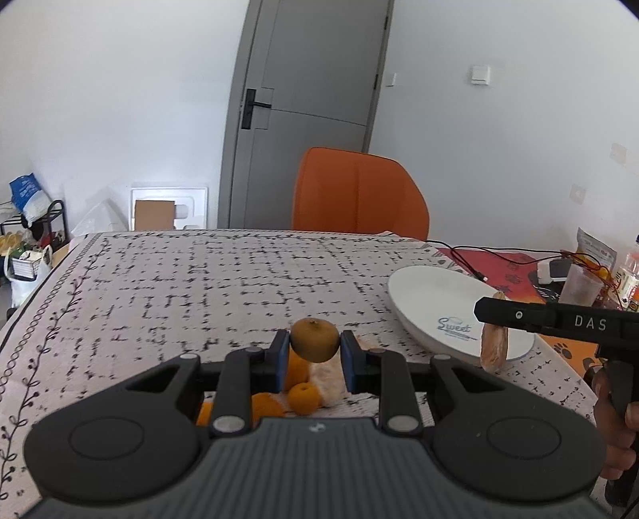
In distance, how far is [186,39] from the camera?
1138 millimetres

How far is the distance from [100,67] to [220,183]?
3.481ft

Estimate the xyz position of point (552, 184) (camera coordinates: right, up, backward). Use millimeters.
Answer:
(755, 263, -703)

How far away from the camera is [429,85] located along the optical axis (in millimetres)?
1203

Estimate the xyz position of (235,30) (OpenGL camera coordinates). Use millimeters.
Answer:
(-447, 1299, -1203)

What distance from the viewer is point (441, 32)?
1035 mm

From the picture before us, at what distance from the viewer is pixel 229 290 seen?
0.341 m

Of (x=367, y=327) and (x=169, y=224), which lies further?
(x=169, y=224)

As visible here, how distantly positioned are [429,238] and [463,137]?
49.0cm

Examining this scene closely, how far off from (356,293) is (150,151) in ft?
5.067

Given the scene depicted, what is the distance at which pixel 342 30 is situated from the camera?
136.7cm

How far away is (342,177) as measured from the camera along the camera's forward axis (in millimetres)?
833

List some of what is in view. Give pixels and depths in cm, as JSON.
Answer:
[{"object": "counter", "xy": [199, 279], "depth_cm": 35.6}, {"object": "small brownish-yellow fruit", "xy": [314, 339], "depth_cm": 13.6}, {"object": "orange chair", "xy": [359, 196], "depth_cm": 88.7}]

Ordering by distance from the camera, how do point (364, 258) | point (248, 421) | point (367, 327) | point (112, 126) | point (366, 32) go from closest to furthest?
point (248, 421) → point (367, 327) → point (364, 258) → point (112, 126) → point (366, 32)

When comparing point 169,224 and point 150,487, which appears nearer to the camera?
point 150,487

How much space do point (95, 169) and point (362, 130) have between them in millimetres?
1635

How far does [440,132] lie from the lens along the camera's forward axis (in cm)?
118.3

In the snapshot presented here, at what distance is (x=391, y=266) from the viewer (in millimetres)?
482
